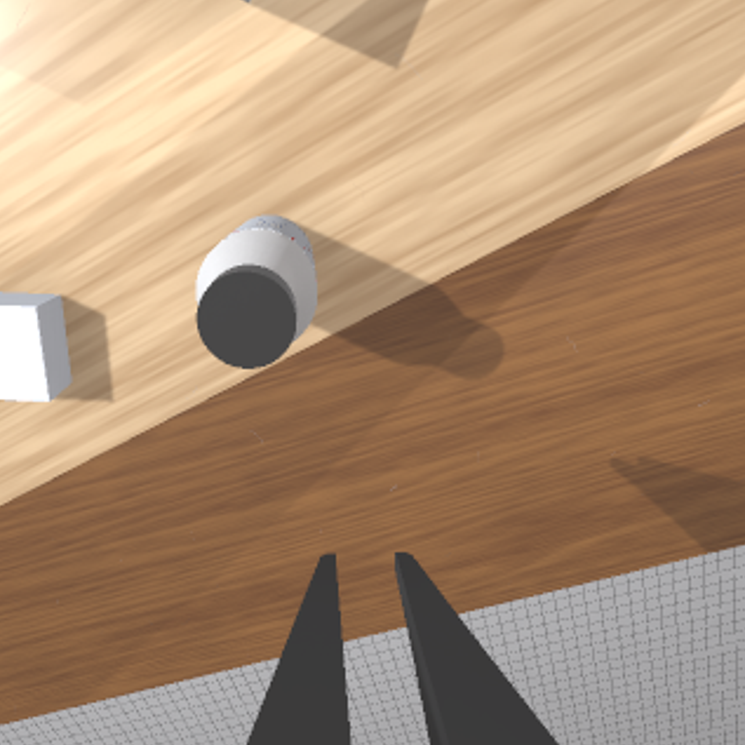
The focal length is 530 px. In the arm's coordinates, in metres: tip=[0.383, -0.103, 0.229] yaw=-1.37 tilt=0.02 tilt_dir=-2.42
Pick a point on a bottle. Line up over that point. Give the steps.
Bottle: pixel (257, 299)
Going straight down, the gripper lands at: (326, 323)
Error right in the picture ≈ -0.025 m
Error up in the picture ≈ 0.041 m
Picture right, in the arm's axes = (cos(yaw), sin(yaw)) = (cos(-1.37), sin(-1.37)) = (0.199, -0.980)
Picture up, in the arm's axes = (-sin(yaw), cos(yaw)) = (0.980, 0.199)
Move = error right * picture right + error up * picture up = -0.025 * (0.199, -0.980) + 0.041 * (0.980, 0.199) = (0.035, 0.033) m
New position = tip + move = (0.383, -0.103) + (0.035, 0.033) = (0.418, -0.070) m
Distance to move = sqrt(0.035^2 + 0.033^2) = 0.048 m
Lined up already (within 0.02 m)? 0.048 >= 0.02, so no
